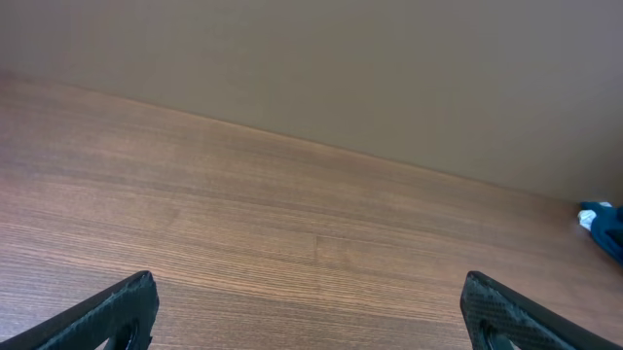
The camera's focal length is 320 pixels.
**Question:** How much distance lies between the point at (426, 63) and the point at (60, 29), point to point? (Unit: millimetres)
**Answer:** Approximately 605 millimetres

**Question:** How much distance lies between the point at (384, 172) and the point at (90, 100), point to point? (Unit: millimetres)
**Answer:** Approximately 525 millimetres

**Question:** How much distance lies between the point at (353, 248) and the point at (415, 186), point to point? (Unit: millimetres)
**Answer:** Approximately 250 millimetres

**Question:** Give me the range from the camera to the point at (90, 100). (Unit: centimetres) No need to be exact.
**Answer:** Approximately 52 centimetres

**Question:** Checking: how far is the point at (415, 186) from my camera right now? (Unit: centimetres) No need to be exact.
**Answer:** Approximately 58 centimetres

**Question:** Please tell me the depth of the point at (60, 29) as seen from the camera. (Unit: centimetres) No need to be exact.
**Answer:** Approximately 50 centimetres

